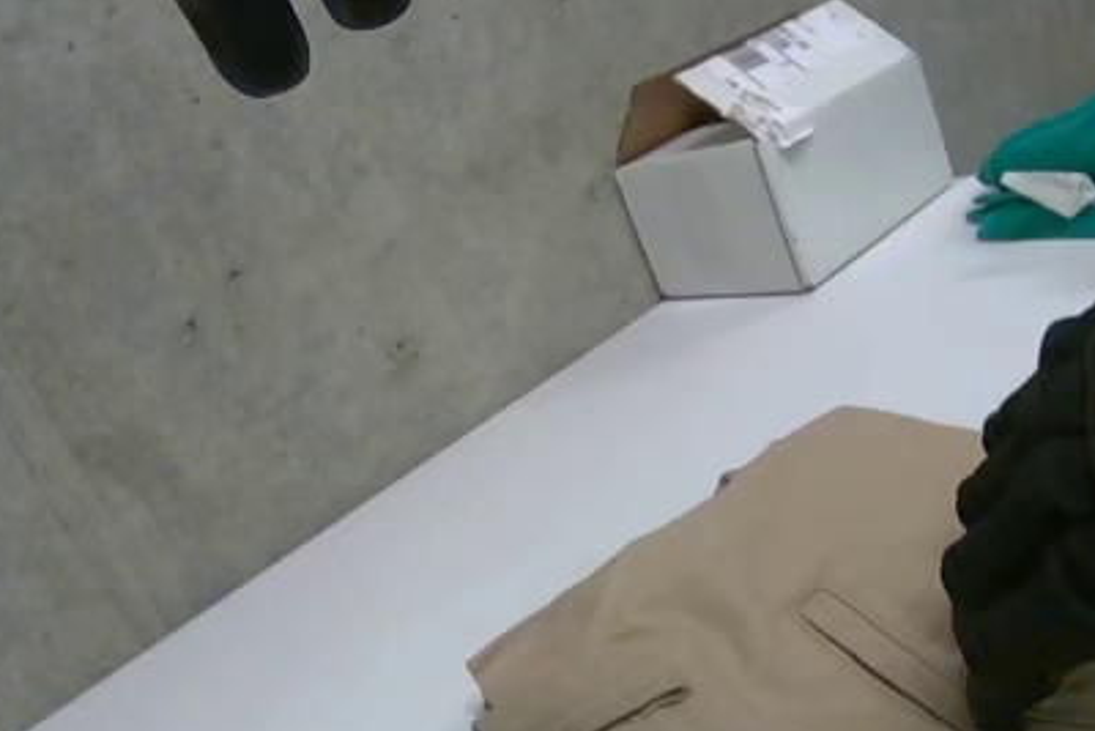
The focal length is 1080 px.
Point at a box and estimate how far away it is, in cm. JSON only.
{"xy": [776, 154], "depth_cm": 73.0}
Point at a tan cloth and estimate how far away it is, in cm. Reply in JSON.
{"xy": [726, 724], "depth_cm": 27.2}
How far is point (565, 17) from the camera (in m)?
0.82
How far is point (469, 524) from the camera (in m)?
0.60
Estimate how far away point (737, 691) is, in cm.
28.6
